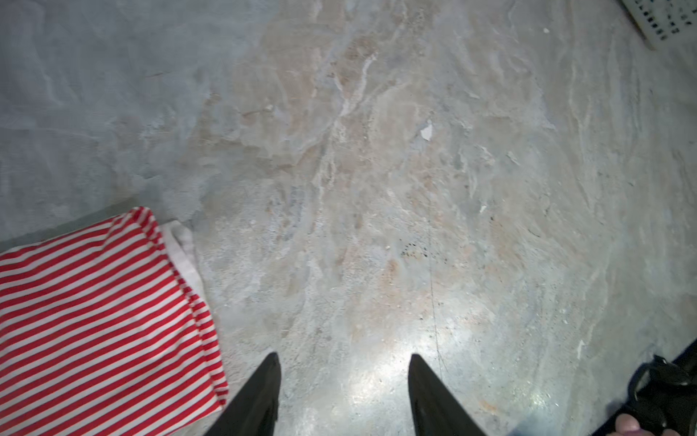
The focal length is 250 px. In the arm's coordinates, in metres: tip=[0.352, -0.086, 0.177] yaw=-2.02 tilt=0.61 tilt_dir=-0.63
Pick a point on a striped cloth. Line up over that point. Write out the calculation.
Striped cloth: at (110, 351)
Where the gripper would land: (321, 296)
Error right in the image ≈ -0.180 m
Error up in the image ≈ -0.035 m
Image right, in the arm's axes = (cos(yaw), sin(yaw)) = (cos(-2.02), sin(-2.02)) = (-0.434, -0.901)
Image up, in the arm's axes = (-sin(yaw), cos(yaw)) = (0.901, -0.434)
Move = error right × image right + error up × image up = -0.180 × (-0.434, -0.901) + (-0.035) × (0.901, -0.434) = (0.047, 0.177) m
Target = tip + move = (0.352, -0.086) + (0.047, 0.177) = (0.399, 0.091) m
Length of the move = √(0.047² + 0.177²) = 0.183 m
Lined up before the move (within 0.02 m)? 0.183 ≥ 0.02, so no
